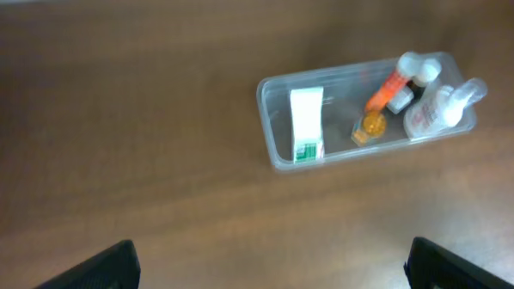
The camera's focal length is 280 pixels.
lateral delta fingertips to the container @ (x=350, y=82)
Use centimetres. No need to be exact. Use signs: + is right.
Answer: +12
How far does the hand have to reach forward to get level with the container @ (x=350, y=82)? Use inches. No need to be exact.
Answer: 16
